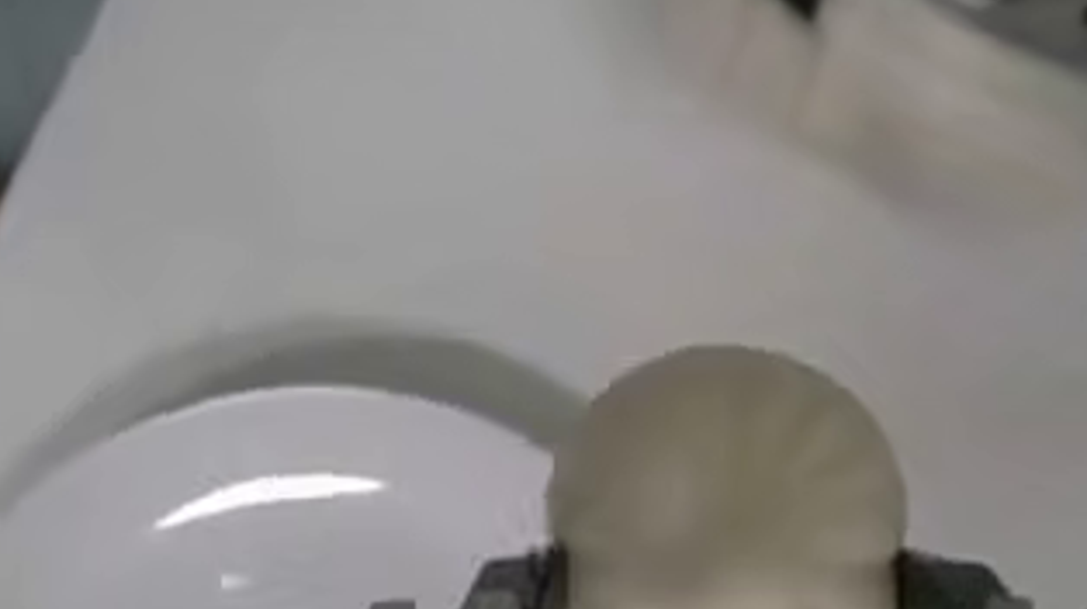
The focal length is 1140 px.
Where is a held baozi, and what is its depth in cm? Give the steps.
Pixel: (725, 510)
Endpoints: (548, 515), (905, 515)
Apparent span = 905 - 548 = 357 px
True span ≈ 7.4 cm
Depth = focal length * true span / apparent span = 1140 * 7.4 / 357 = 23.6 cm
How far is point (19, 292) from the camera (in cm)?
43.7
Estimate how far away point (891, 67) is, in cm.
29.3
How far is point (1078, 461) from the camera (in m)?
0.51
